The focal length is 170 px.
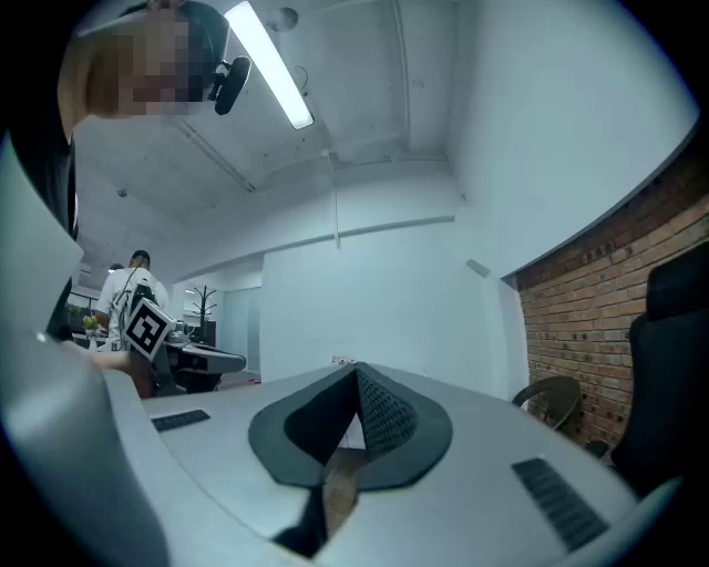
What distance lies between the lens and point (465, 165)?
4.272 feet

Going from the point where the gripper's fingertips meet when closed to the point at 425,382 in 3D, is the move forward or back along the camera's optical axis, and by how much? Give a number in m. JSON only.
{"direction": "back", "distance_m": 0.027}

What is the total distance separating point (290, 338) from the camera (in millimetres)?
1672

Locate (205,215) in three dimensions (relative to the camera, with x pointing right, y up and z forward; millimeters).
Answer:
(-3339, 1454, 2827)

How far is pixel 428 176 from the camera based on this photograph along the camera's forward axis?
1.693 meters

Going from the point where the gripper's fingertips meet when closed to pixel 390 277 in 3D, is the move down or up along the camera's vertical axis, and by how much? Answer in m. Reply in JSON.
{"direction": "up", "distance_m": 0.084}

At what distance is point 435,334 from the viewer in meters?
1.337

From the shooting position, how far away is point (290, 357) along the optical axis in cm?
161.7

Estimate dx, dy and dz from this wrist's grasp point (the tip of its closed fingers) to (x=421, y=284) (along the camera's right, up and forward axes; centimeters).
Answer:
(61.7, 2.2, 137.9)

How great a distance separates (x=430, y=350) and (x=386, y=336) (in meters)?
0.410

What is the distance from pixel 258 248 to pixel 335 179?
1390mm

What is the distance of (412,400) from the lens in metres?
0.062

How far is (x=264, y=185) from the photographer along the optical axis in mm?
2404

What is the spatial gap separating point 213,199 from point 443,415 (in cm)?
409.1

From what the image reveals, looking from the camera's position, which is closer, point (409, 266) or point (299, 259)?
point (409, 266)

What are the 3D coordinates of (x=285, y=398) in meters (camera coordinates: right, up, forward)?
(-0.031, -0.052, 0.062)

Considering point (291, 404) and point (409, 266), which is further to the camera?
point (409, 266)

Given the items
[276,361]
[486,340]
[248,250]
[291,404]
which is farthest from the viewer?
[248,250]

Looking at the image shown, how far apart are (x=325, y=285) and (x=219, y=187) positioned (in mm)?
2792

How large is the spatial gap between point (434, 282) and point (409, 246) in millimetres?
440

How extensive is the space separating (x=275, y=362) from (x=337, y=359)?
33.84 inches

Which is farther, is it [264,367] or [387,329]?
[264,367]

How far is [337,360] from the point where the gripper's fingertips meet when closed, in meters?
1.334

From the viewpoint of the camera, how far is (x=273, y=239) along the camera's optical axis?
2.031m

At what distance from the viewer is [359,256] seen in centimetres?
171.7

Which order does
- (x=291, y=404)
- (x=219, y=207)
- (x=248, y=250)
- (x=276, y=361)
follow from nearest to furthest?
(x=291, y=404), (x=276, y=361), (x=248, y=250), (x=219, y=207)

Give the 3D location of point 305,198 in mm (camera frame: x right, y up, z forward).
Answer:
(-687, 1116, 2087)
